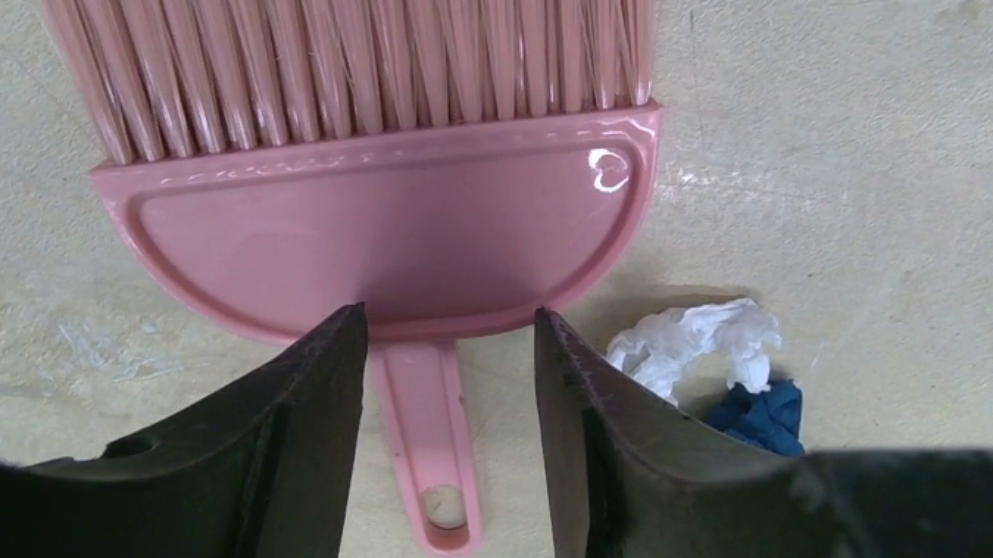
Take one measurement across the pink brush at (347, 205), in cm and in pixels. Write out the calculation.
Real size ≈ 11.9 cm
Endpoints: (106, 205), (645, 205)
Size in pixels = 645 - 106 = 539 px
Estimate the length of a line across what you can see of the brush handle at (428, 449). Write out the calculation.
Real size ≈ 2.1 cm
Endpoints: (392, 455), (469, 443)
Size in pixels = √((469 - 392)² + (455 - 443)²) = 78 px
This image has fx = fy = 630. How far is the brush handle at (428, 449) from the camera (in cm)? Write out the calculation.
Distance from the camera = focal length × real size / size in pixels = 630 × 2.1 / 78 = 17.0 cm
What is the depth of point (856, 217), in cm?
14.9
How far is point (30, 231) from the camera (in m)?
0.15
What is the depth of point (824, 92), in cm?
13.6
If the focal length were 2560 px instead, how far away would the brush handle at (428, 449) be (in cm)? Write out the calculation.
Distance from the camera = focal length × real size / size in pixels = 2560 × 2.1 / 78 = 68.9 cm
